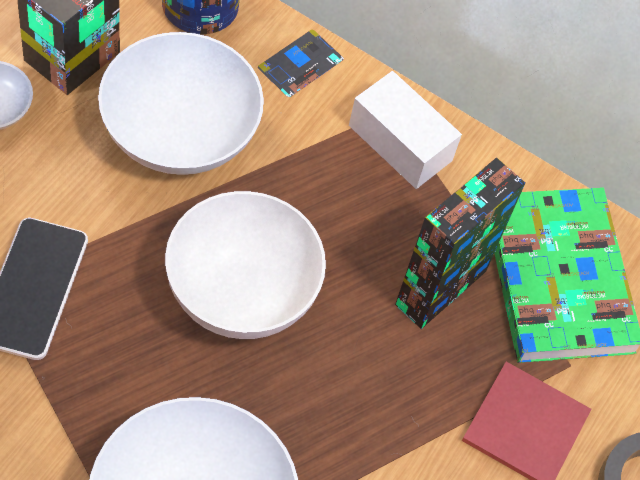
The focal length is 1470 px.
Can you measure the book at <565, 278> to the bowl at <180, 102>?
Options: 1.39 m | 0.46 m | 0.26 m | 0.80 m
0.46 m
Determine whether the block at <404, 129> is positioned at a distance of less than 2 m from the camera.
Options: Yes | No
Yes
How far away from the viewer does the phone at <37, 285> sit?
Options: 1.48 m | 2.54 m
1.48 m
What's the distance to the book at <565, 278> from the camera position?
Options: 2.66 m | 1.53 m
1.53 m
Measure how far the phone at <37, 285> and the spot at pixel <8, 258> are from each other.
Options: 0.18 m | 0.04 m | 0.09 m
0.04 m
Give an estimate of the distance between the block at <404, 129> and the spot at pixel <198, 366>.
Options: 0.34 m | 0.09 m | 0.65 m | 0.18 m
0.34 m
Which one is closer to the lens, the spot at pixel <337, 302> or the spot at pixel <512, 77>, in this image?
Options: the spot at pixel <337, 302> | the spot at pixel <512, 77>
the spot at pixel <337, 302>
Can you tell how far the bowl at <180, 102> is from the camera?
Options: 1.61 m | 2.55 m
1.61 m
